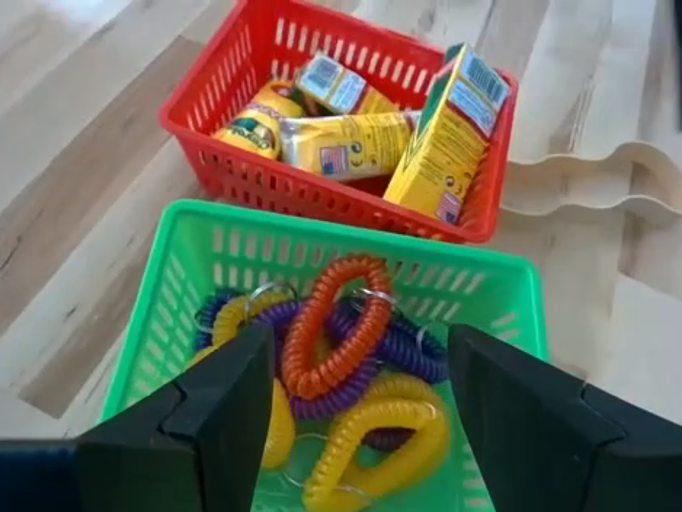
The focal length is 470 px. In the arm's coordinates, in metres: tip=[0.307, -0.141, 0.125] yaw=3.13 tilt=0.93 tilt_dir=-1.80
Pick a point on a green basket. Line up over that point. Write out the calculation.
Green basket: at (322, 259)
Where the gripper would land: (288, 423)
Error right in the image ~ 0.010 m
Error up in the image ~ 0.067 m
Image right, in the arm's axes = (cos(yaw), sin(yaw)) = (cos(3.13), sin(3.13)) = (-1.000, 0.012)
Image up, in the arm's axes = (-sin(yaw), cos(yaw)) = (-0.012, -1.000)
Move = error right * image right + error up * image up = 0.010 * (-1.000, 0.012) + 0.067 * (-0.012, -1.000) = (-0.011, -0.067) m
New position = tip + move = (0.307, -0.141) + (-0.011, -0.067) = (0.296, -0.208) m
Distance to move = sqrt((-0.011)**2 + (-0.067)**2) = 0.068 m
Lined up already (within 0.02 m)? 0.068 >= 0.02, so no
